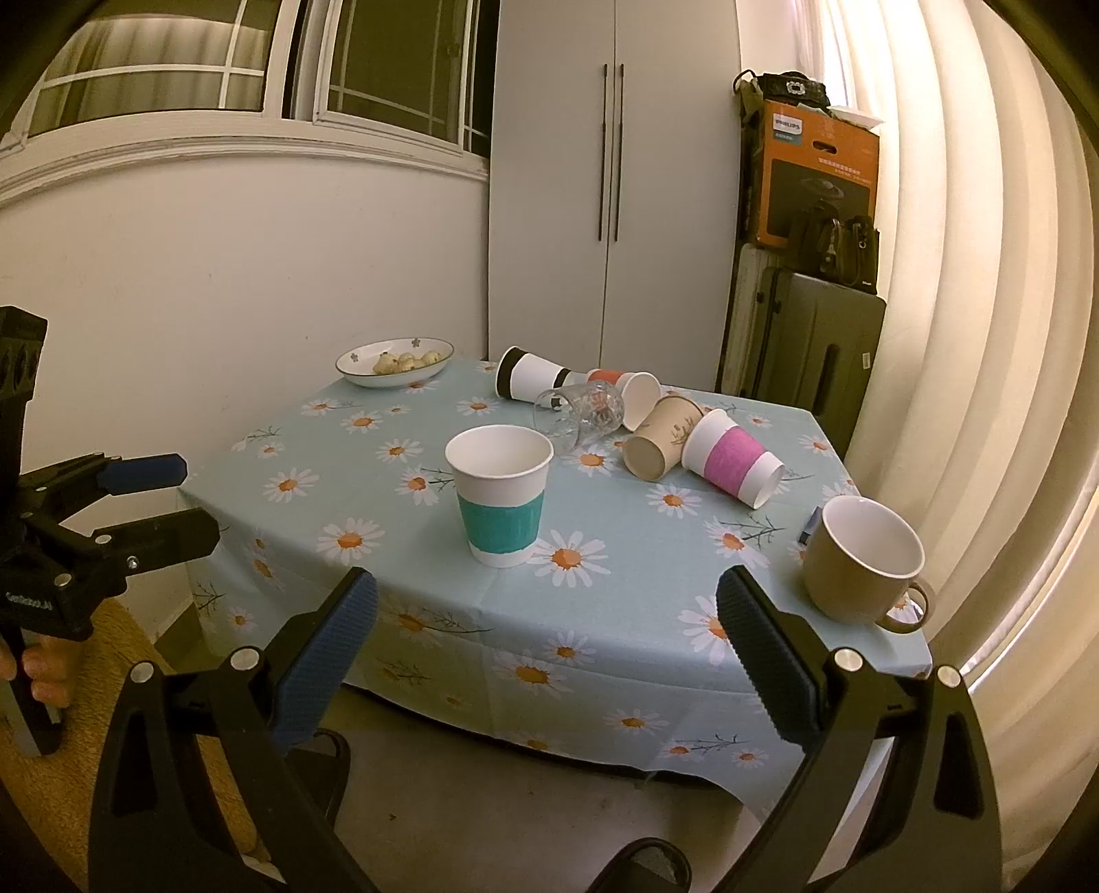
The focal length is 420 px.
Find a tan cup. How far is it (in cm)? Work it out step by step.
Pixel: (654, 450)
Opposite edges: (642, 421), (682, 452)
Size in pixels = sqrt((682 - 642)^2 + (452 - 421)^2) = 51 px
True size ≈ 5.1 cm
Distance = focal length * true size / size in pixels = 420 * 5.1 / 51 = 42.0 cm
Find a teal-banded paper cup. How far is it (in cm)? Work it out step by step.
Pixel: (501, 463)
Opposite edges: (477, 559), (504, 425)
Size in pixels = sqrt((504 - 477)^2 + (559 - 425)^2) = 137 px
True size ≈ 10.5 cm
Distance = focal length * true size / size in pixels = 420 * 10.5 / 137 = 32.2 cm
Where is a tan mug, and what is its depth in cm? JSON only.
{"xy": [876, 587], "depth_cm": 21.3}
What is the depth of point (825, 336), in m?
0.98
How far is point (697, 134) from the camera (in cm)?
117.8
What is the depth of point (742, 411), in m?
0.59
